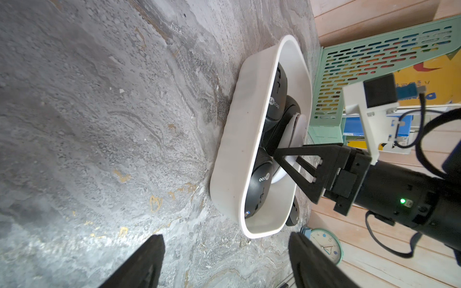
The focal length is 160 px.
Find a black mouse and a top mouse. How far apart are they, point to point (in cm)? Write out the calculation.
Black mouse: at (293, 222), depth ≈ 42.1 cm
Top mouse: at (276, 108), depth ≈ 20.3 cm
Difference in the image plane ≈ 25.6 cm
Depth difference = 42.1 - 20.3 = 21.8 cm
Total distance = sqrt(difference in the image plane^2 + depth difference^2) = sqrt(25.6^2 + 21.8^2) = 33.6 cm
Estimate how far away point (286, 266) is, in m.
0.509
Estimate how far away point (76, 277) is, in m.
0.122
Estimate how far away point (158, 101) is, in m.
0.154
